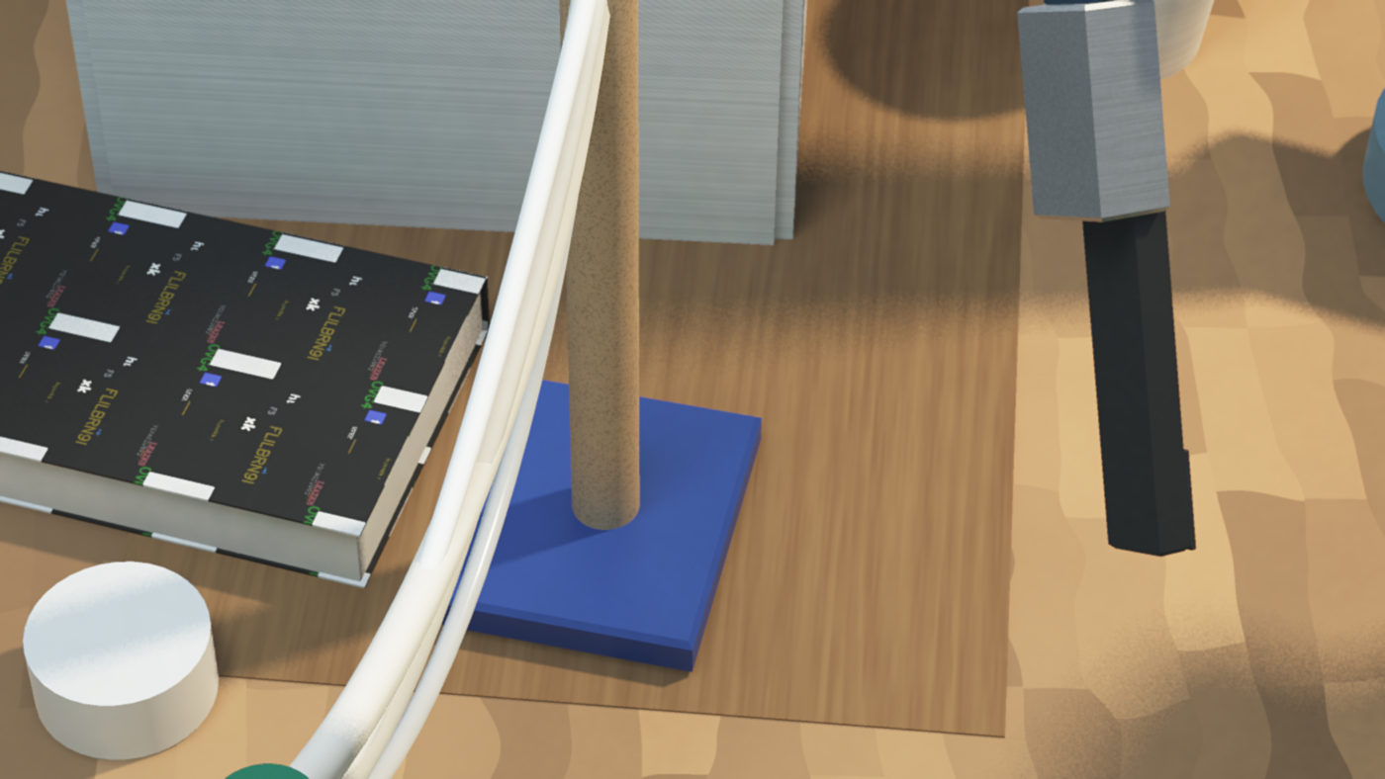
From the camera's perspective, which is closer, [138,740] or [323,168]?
[138,740]

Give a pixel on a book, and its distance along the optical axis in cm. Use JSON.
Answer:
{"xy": [221, 377], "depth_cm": 113.1}

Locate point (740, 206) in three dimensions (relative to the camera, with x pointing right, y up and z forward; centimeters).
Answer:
(1.7, 6.7, 120.5)

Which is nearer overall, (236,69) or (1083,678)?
(1083,678)

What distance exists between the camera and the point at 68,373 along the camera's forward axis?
3.713 ft

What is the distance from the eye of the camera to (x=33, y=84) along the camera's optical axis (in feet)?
4.189

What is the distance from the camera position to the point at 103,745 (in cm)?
104.6

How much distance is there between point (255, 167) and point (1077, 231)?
0.996ft

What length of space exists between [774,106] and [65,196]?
258 millimetres

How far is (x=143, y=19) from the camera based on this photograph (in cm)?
115.8

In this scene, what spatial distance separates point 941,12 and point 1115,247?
60.9 cm

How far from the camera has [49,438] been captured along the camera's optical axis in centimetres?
111.1

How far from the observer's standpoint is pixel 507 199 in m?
1.209

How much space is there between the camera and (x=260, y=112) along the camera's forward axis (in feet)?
3.891

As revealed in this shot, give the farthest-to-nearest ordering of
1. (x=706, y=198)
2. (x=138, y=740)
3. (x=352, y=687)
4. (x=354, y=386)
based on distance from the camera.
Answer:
(x=706, y=198) > (x=354, y=386) > (x=138, y=740) > (x=352, y=687)

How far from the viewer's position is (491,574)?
1.087 metres

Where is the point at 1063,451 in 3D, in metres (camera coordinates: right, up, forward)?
(0.129, -0.021, 1.149)

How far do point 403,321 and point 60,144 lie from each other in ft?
0.610
